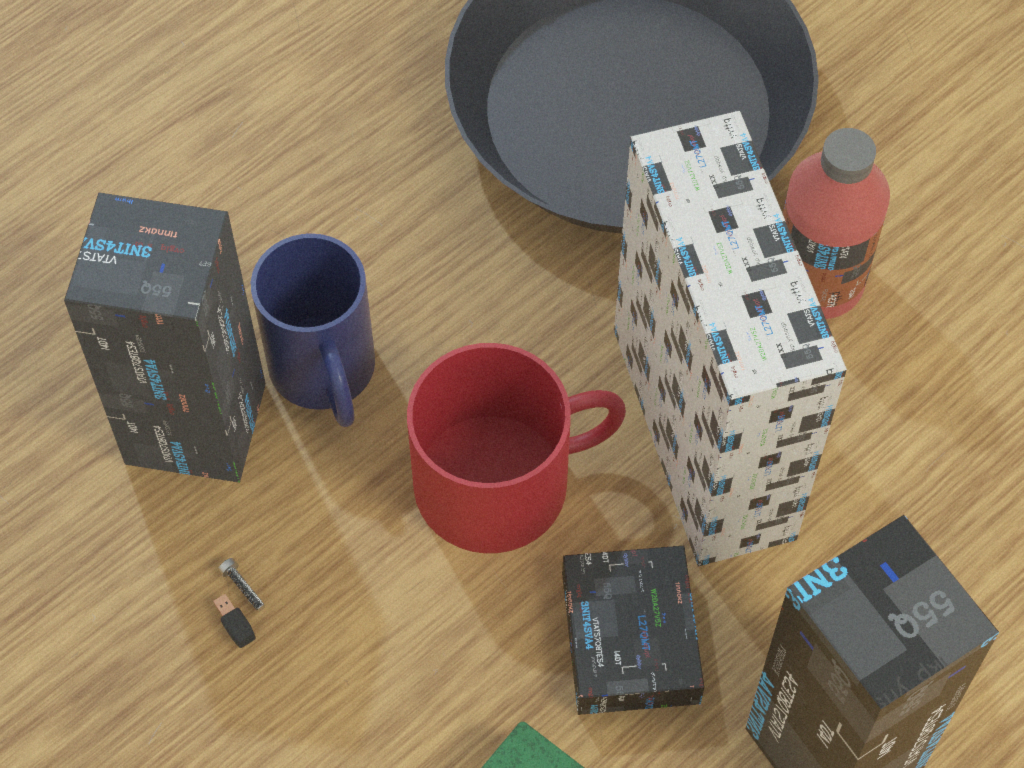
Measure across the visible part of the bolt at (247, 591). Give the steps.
Actual size ≈ 3.7 cm
Edge pixels: (223, 561), (262, 609)
Apparent size = sqrt((262 - 223)^2 + (609 - 561)^2) = 62 px
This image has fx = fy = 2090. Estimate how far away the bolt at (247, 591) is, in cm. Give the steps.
Distance from the camera = focal length * actual size / apparent size = 2090 * 3.7 / 62 = 124.7 cm
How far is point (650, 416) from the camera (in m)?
1.252
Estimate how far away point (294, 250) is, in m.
1.229
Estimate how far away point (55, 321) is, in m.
1.304
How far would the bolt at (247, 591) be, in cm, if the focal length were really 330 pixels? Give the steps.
Distance from the camera = focal length * actual size / apparent size = 330 * 3.7 / 62 = 19.7 cm
